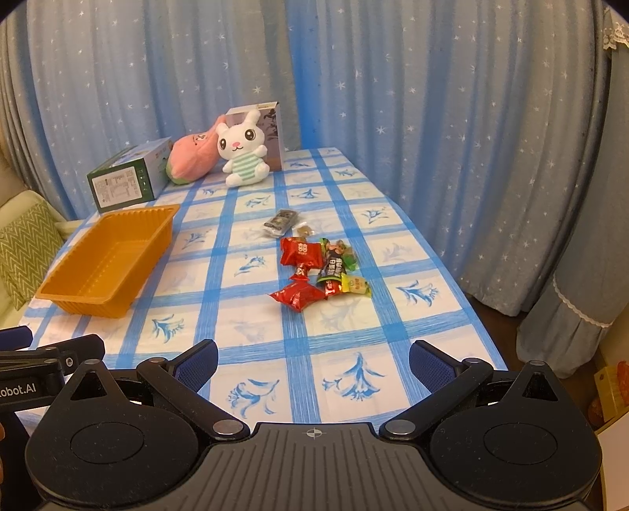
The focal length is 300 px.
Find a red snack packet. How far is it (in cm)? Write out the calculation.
Position in the image: (298, 295)
Opposite edges: (291, 283), (304, 307)
Apparent span = sqrt((304 - 291)**2 + (307 - 283)**2) = 27 px
Physical span ~ 3.5 cm
Depth = focal length * physical span / apparent span = 300 * 3.5 / 27 = 38.9 cm
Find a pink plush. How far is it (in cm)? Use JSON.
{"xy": [193, 157], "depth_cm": 71.4}
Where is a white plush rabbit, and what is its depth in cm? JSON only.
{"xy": [241, 142], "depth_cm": 64.7}
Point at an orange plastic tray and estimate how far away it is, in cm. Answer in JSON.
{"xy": [101, 274], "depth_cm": 47.6}
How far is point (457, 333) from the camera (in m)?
0.33
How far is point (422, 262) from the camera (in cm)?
44.2
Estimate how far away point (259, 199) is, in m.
0.64
